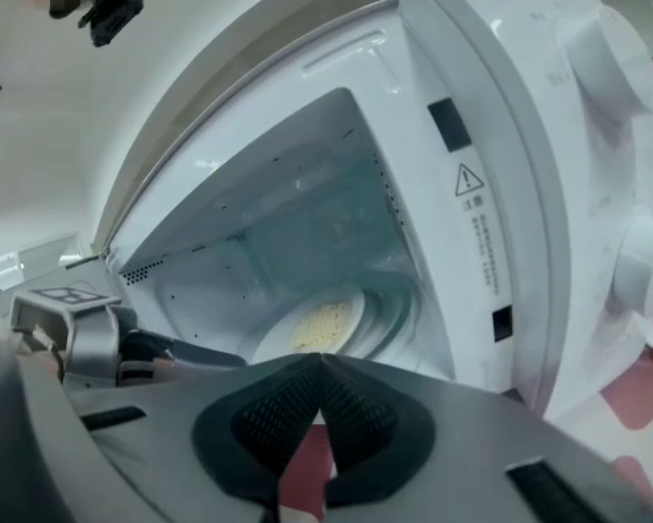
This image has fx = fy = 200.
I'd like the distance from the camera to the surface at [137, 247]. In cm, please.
about 13.2cm
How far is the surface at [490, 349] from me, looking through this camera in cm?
about 8.1cm
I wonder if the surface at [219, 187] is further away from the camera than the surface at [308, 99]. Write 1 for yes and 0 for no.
1
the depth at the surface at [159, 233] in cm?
about 13.7cm
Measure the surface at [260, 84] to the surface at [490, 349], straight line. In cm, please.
about 17.3cm
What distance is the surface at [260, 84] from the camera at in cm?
about 7.2cm
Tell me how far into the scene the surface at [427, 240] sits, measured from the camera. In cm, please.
about 7.8cm
